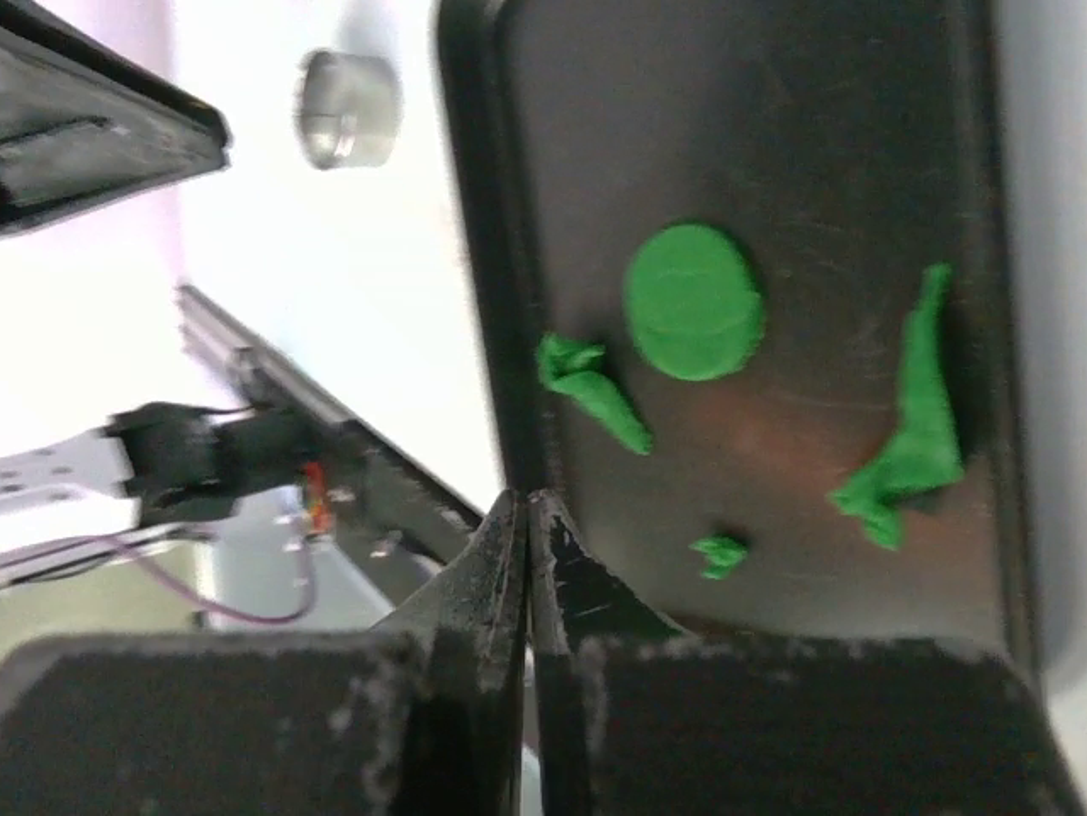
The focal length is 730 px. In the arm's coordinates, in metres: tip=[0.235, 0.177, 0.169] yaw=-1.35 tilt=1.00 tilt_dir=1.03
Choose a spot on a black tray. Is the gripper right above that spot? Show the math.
Black tray: at (782, 119)
Going straight down, the gripper lands at: (881, 374)
Error right in the picture ≈ -0.044 m
Error up in the picture ≈ 0.088 m
Picture right, in the arm's axes = (cos(yaw), sin(yaw)) = (cos(-1.35), sin(-1.35)) = (0.219, -0.976)
Picture up, in the arm's axes = (-sin(yaw), cos(yaw)) = (0.976, 0.219)
Move = error right × picture right + error up × picture up = -0.044 × (0.219, -0.976) + 0.088 × (0.976, 0.219) = (0.076, 0.062) m
Goal = tip + move = (0.235, 0.177) + (0.076, 0.062) = (0.311, 0.239) m
Length of the move = √(0.076² + 0.062²) = 0.098 m
Lined up (within 0.02 m)? 0.098 ≥ 0.02, so no
